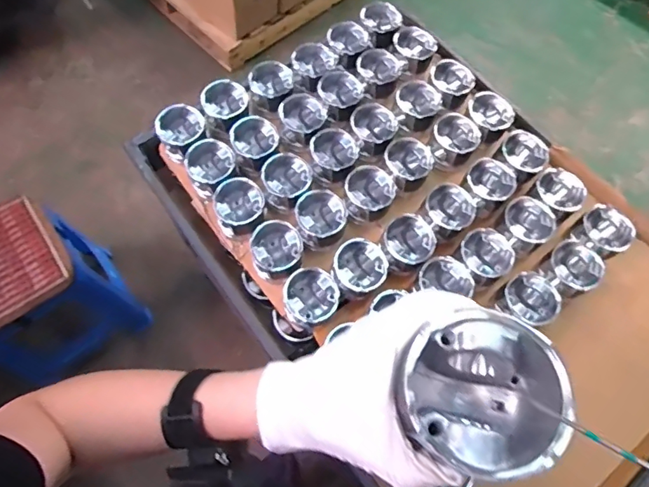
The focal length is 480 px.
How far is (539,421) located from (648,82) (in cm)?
226.9

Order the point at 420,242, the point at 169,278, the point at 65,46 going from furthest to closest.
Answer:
the point at 65,46 → the point at 169,278 → the point at 420,242

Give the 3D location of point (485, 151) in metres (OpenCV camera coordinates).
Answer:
(0.346, -0.198, 1.022)

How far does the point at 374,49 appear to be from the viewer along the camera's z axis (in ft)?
3.411

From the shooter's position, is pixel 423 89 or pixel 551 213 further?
pixel 423 89

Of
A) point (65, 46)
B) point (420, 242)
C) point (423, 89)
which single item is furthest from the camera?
point (65, 46)

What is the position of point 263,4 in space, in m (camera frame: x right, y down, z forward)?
(-0.235, -0.921, 1.817)

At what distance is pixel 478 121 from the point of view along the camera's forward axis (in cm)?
99.7

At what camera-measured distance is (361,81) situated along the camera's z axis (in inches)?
39.90

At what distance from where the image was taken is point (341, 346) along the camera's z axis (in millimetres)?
332

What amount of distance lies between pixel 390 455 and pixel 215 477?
144mm

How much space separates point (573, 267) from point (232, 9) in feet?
4.788

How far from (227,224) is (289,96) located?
30.7 centimetres

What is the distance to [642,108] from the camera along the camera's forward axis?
206.1cm

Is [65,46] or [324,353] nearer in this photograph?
[324,353]

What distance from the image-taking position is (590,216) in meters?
0.932

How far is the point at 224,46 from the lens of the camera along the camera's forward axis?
1846mm

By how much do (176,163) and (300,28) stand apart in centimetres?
136.1

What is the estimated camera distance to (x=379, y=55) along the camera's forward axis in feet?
3.426

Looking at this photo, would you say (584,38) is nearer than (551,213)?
No

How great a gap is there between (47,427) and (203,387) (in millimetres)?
125

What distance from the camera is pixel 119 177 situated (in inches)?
65.23

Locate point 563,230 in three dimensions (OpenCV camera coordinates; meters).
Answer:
(0.483, -0.027, 0.966)
